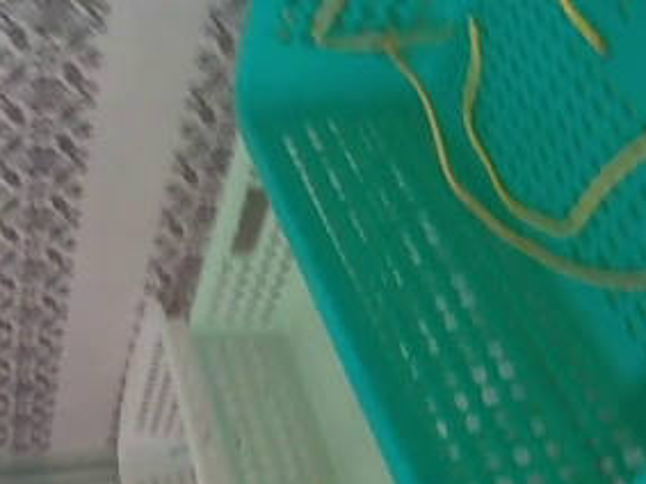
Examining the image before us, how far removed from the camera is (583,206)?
41.2 cm

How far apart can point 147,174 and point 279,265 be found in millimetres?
119

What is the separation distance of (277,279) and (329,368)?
0.080 m

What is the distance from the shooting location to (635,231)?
0.390 m

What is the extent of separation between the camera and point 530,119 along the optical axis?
0.449 metres

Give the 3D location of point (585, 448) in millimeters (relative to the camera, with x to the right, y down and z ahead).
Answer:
(102, 82, 367)

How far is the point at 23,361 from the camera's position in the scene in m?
0.792

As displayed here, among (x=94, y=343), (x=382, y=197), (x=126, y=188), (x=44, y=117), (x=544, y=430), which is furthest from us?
(x=94, y=343)

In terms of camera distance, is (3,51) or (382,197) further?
(3,51)

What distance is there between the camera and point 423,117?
509 mm

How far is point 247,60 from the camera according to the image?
1.673ft

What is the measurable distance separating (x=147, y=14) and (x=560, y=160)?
268mm

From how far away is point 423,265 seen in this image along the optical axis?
0.436 meters

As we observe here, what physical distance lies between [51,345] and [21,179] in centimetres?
21.4

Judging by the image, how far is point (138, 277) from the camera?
2.461 ft

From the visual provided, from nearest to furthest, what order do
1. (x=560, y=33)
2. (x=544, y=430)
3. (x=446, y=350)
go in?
(x=544, y=430)
(x=446, y=350)
(x=560, y=33)

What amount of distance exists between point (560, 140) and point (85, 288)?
440mm

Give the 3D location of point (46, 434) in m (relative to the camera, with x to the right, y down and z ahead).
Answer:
(-0.290, 0.202, 0.904)

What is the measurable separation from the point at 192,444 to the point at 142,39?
0.917 feet

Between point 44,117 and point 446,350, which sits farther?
point 44,117

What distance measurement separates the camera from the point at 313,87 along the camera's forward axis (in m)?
0.515

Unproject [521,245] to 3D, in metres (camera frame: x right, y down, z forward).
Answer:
(0.090, 0.003, 0.443)
